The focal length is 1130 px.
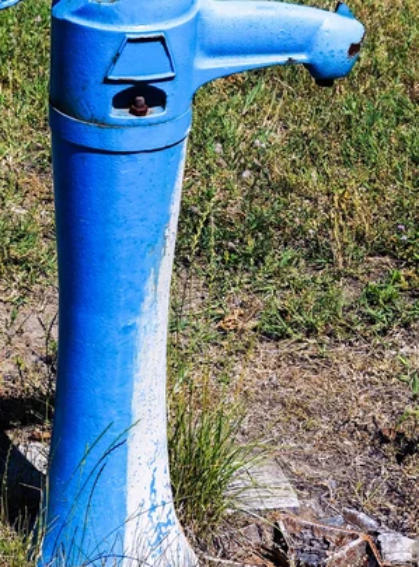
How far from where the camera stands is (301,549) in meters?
2.79

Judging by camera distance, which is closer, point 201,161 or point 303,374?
point 303,374

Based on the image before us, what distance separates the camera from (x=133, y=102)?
2.04 m

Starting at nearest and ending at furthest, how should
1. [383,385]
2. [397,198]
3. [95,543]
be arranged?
1. [95,543]
2. [383,385]
3. [397,198]

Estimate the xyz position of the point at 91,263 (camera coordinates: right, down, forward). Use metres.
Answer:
(-0.23, -0.04, 2.17)

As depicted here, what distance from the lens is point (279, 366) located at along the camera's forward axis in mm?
3524

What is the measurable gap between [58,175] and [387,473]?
1.47 meters

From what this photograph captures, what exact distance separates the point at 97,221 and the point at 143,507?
71 cm

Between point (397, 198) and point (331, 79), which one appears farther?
point (397, 198)

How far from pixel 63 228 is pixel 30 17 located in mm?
3317

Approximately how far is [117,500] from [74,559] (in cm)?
17

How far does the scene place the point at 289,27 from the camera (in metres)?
2.19

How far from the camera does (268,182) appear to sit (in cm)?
435

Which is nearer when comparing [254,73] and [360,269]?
[360,269]

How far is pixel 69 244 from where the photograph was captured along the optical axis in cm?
218

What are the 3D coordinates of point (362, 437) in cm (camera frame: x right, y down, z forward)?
(44, 45, 329)

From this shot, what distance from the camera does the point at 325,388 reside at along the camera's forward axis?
345cm

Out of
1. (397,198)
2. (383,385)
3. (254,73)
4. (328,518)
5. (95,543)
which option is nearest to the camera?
(95,543)

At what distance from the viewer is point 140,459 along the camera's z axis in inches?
95.7

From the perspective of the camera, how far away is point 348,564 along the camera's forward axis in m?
2.75

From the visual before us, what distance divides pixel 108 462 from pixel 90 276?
445 millimetres

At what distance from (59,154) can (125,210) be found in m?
0.16

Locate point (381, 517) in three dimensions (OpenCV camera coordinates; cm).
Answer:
(46, 62, 301)
